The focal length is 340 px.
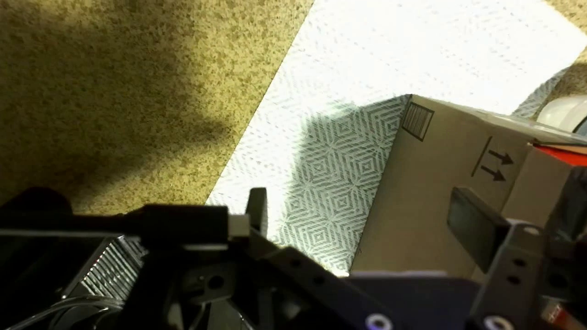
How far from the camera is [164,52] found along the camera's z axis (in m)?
0.41

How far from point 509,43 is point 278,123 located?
332 mm

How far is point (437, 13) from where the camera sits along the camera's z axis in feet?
1.43

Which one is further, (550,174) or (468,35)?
(468,35)

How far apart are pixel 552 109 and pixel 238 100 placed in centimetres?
43.3

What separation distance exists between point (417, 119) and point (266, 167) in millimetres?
211

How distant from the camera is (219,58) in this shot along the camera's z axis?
422 mm

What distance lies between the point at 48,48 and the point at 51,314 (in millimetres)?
297

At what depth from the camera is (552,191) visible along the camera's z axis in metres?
0.21

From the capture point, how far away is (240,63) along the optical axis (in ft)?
1.40

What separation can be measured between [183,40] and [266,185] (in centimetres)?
21.9

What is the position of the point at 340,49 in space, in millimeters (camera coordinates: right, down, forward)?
(59, -151, 436)

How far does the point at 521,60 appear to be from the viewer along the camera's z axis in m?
0.47

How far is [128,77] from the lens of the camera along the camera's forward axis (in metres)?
0.42

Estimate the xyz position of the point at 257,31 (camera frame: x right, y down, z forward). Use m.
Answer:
(-0.047, -0.167, 0.417)

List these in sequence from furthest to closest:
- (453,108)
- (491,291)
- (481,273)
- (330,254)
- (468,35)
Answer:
(330,254) > (468,35) > (453,108) > (481,273) > (491,291)

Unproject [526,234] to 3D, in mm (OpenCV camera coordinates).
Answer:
(79, 24, 116)

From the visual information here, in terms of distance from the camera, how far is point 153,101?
16.93 inches

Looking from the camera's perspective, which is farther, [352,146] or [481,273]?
[352,146]

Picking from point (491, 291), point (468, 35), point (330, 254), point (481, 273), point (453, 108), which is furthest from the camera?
point (330, 254)

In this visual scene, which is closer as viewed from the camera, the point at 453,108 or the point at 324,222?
the point at 453,108

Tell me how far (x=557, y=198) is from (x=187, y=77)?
0.39 m

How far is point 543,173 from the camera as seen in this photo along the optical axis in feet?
0.74
